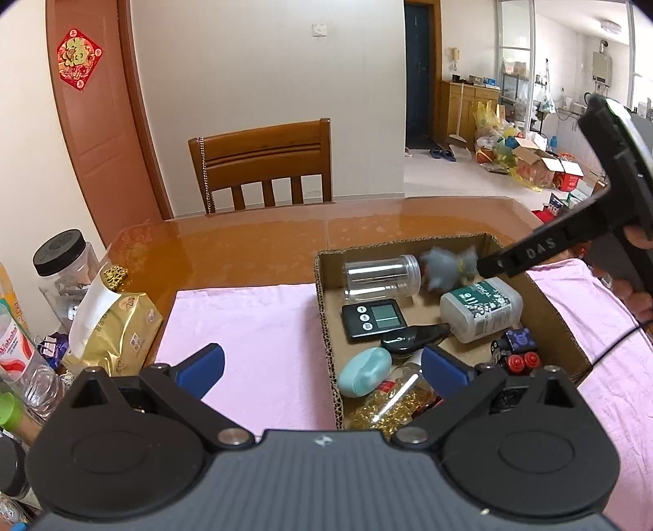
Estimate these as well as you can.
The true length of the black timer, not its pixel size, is 7.0 cm.
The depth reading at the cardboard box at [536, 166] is 233.8 cm.
